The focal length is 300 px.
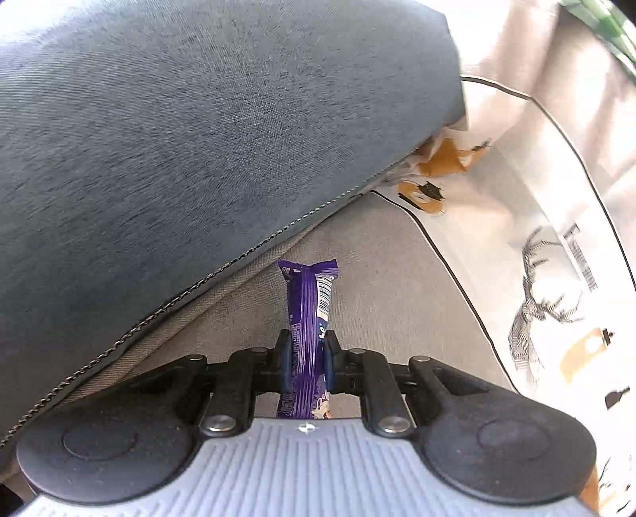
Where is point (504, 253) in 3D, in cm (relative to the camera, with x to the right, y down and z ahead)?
(26.4, -1.7, 33.6)

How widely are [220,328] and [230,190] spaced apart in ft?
0.399

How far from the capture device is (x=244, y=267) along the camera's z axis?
20.7 centimetres

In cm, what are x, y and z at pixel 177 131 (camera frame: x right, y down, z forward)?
(-4.0, -4.1, 7.7)

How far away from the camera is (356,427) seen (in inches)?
2.40

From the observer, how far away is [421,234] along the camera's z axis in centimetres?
28.9

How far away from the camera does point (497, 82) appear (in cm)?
20.5

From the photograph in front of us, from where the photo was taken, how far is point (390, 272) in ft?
0.860

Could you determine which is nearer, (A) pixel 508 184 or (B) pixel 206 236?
(B) pixel 206 236

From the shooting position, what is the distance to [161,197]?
0.082 meters

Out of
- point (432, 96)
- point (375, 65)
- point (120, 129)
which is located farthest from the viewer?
point (432, 96)

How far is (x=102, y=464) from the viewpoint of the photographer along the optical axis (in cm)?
3.9

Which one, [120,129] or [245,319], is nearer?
[120,129]

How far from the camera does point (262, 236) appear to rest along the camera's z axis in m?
0.160

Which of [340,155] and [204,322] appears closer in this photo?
[340,155]

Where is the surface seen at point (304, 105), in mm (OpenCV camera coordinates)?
(-2, -66, 108)

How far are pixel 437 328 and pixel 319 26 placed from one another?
25.8cm

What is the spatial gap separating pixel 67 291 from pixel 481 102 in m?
0.322

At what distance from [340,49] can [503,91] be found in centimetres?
21.8

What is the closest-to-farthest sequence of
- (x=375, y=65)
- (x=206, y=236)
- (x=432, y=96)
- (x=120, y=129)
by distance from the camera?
(x=120, y=129)
(x=206, y=236)
(x=375, y=65)
(x=432, y=96)

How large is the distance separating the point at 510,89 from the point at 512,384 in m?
0.337

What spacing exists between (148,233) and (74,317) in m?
0.041

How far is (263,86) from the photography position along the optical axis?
0.093 meters
